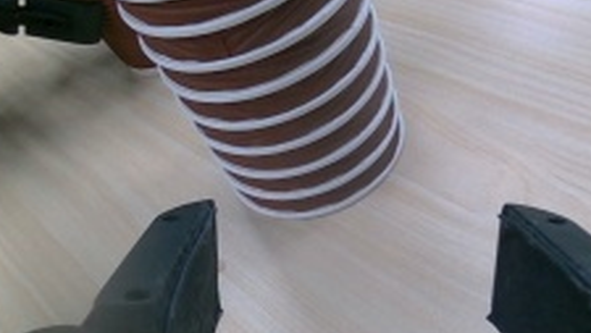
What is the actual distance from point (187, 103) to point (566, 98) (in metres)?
0.162

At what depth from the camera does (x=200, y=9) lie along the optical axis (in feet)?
0.586

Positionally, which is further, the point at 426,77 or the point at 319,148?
the point at 426,77

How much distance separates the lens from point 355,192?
0.246 metres

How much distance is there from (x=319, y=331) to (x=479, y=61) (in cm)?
15.6

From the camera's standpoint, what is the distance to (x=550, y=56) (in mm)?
268

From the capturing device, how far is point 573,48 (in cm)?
26.7

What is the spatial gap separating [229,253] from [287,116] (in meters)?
0.077

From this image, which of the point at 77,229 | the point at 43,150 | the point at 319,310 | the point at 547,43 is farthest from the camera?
the point at 43,150

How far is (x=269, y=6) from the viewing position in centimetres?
17.9

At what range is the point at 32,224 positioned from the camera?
1.027 feet

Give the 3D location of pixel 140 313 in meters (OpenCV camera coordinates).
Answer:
(-0.020, 0.019, 0.071)

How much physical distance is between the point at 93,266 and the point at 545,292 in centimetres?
23.6

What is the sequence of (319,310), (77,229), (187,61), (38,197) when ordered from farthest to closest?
(38,197), (77,229), (319,310), (187,61)

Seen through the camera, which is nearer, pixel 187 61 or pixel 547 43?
pixel 187 61

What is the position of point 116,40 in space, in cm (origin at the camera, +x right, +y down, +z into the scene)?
(-11.2, -7.9, 36.8)

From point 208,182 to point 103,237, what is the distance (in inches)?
2.35

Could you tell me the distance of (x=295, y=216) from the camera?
0.251 meters

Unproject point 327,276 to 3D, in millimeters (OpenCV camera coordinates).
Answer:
(13, 45, 229)

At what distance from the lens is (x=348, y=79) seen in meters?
0.211

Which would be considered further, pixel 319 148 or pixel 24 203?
pixel 24 203

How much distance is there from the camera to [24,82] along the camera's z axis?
16.61 inches

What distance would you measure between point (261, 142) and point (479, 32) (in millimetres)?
144
